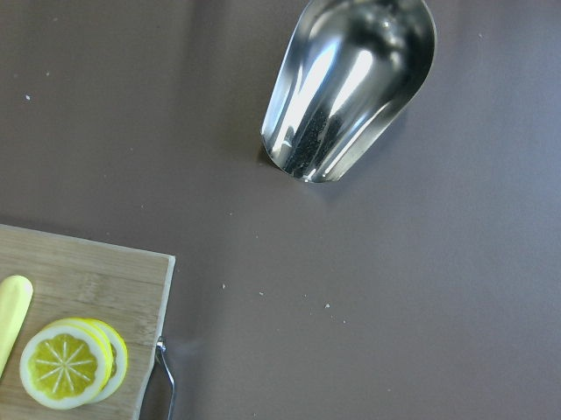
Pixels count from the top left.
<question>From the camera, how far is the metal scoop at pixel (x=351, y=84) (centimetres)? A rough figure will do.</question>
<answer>30</answer>
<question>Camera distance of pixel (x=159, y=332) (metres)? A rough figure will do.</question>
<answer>0.29</answer>
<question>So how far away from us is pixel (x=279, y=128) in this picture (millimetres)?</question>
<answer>294</answer>
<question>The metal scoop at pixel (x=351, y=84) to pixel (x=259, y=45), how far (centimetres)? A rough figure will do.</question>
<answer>8</answer>
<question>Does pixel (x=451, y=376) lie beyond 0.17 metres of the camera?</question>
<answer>Yes</answer>
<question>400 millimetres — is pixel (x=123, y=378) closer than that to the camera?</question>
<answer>Yes</answer>
